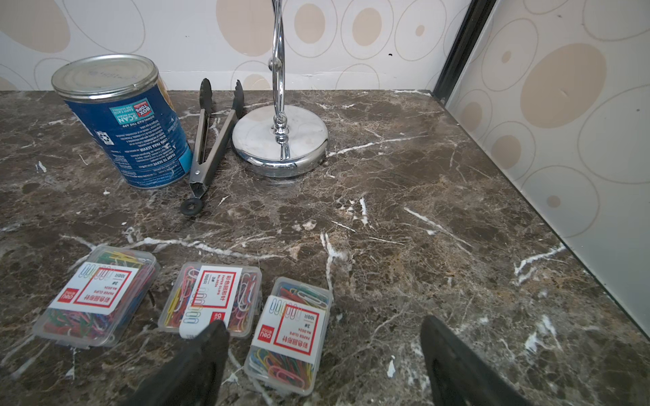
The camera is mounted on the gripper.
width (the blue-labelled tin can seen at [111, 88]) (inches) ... 3.3
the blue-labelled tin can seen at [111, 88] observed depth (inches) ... 8.1
